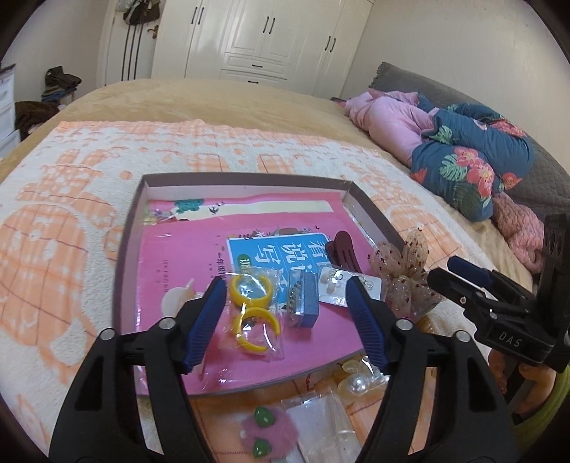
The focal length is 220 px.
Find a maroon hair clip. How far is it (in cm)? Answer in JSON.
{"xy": [344, 249], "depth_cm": 24.0}
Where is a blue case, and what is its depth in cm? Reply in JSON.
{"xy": [308, 301], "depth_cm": 16.4}
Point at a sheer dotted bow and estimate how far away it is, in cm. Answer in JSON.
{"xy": [406, 274], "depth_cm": 21.8}
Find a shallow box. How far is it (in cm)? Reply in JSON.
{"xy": [125, 246], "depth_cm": 15.2}
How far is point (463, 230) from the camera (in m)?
0.44
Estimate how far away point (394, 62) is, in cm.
163.9
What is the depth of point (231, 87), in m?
1.05
